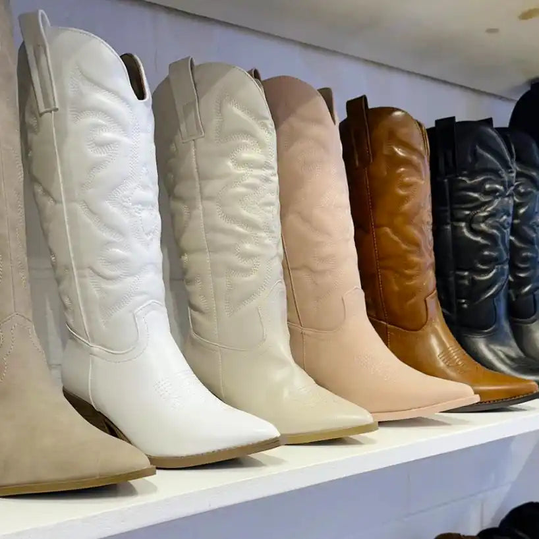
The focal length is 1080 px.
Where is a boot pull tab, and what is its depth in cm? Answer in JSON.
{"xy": [39, 58], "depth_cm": 98.1}
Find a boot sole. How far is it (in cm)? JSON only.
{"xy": [169, 460], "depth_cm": 92.9}
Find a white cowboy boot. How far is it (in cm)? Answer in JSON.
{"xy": [116, 252], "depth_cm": 97.8}
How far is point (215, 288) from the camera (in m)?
1.070
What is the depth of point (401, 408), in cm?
109.4
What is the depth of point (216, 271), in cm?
106.8
